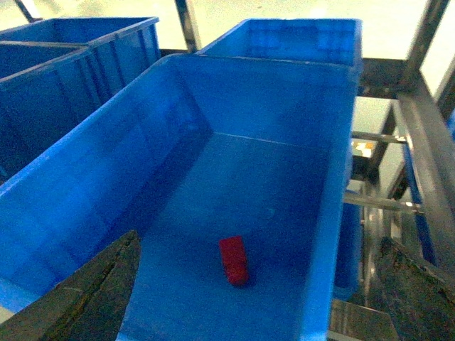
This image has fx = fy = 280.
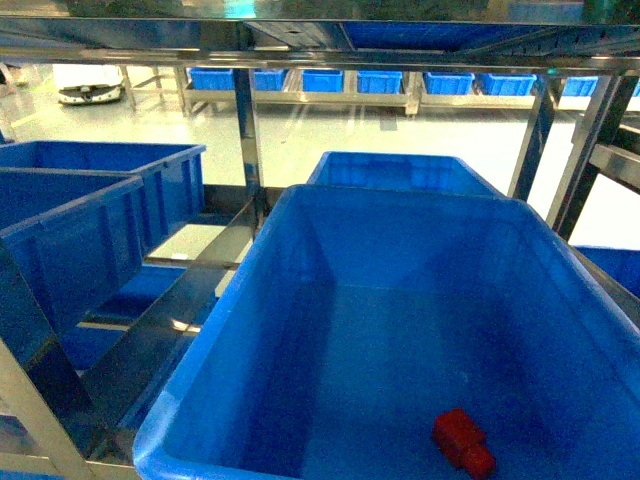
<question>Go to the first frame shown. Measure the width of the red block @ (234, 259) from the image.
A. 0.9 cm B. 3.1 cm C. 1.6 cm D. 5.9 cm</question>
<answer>B</answer>
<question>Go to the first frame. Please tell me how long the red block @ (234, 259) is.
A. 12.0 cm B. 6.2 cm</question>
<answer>B</answer>
